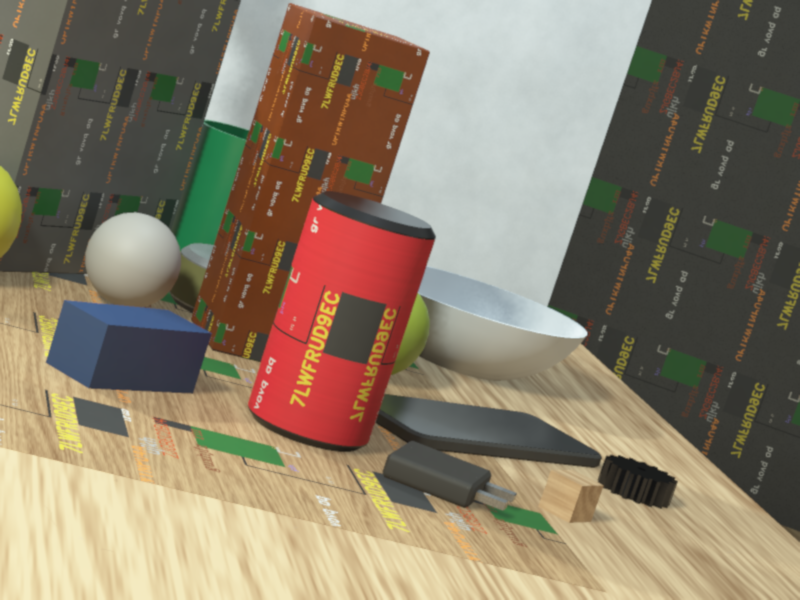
(1) Report the depth difference of pixel <227, 115> with respect to the ball at <133, 260>. (Unit: m) Format: JSON
Solution: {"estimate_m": 0.501}
(2) What's the depth of the can at <340, 322> in this frame, in m? Format: JSON
Solution: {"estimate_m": 0.965}
(3) Distance of the bowl at <490, 339> from the lens, in m? Format: JSON
Solution: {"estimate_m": 1.247}
(4) What's the camera's distance to the box at <299, 154>, in m? Format: JSON
Solution: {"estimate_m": 1.104}
